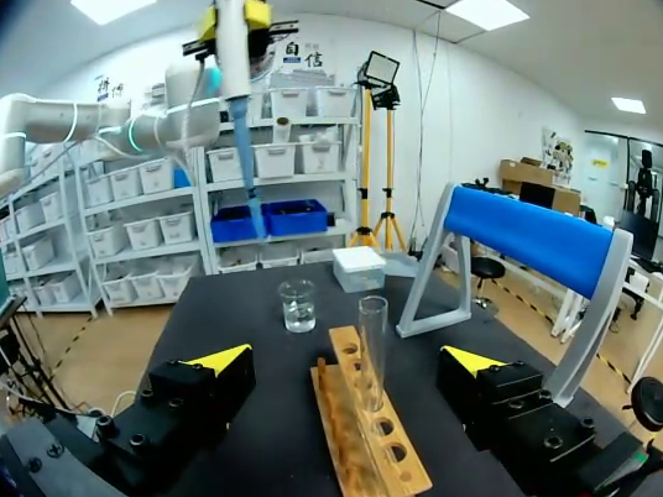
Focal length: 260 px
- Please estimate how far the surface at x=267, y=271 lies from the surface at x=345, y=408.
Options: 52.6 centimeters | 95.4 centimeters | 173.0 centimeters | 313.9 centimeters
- 52.6 centimeters
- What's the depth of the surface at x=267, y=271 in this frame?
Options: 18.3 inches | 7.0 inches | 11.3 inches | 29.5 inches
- 29.5 inches
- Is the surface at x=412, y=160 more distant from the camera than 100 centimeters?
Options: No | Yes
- Yes
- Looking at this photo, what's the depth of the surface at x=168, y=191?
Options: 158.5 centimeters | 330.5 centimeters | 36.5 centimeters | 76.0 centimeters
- 158.5 centimeters
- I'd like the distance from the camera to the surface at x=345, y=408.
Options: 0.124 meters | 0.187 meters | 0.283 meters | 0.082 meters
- 0.283 meters
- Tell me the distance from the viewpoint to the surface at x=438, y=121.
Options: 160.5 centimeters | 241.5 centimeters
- 241.5 centimeters
